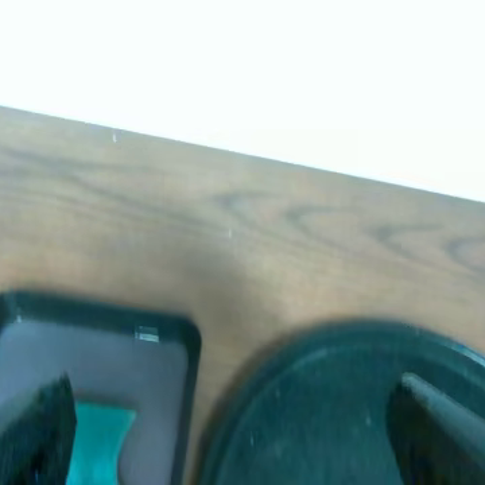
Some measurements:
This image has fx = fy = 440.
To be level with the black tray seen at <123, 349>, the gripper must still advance 0.243 meters.
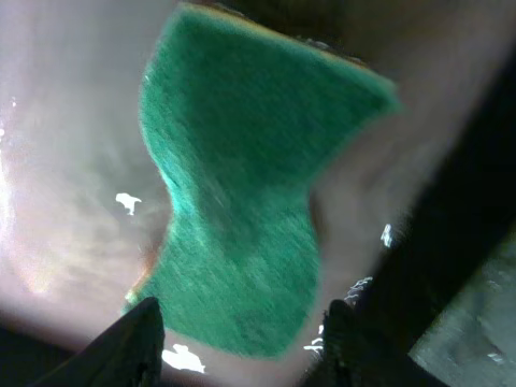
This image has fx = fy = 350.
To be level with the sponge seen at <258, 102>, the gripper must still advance 0.027 meters.
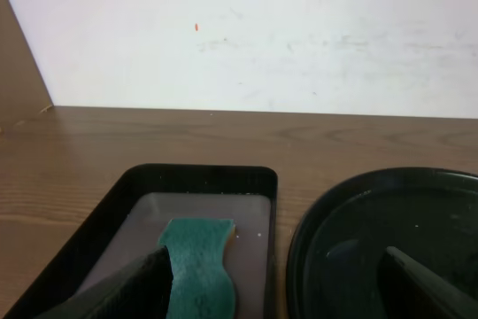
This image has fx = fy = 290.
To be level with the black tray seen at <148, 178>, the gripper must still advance 0.247 meters.
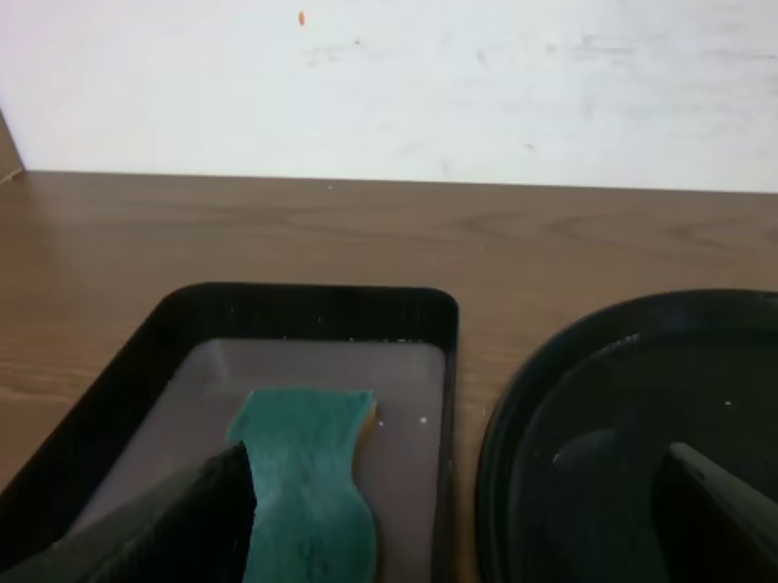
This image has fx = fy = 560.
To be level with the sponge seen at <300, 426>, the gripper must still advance 0.144 meters.
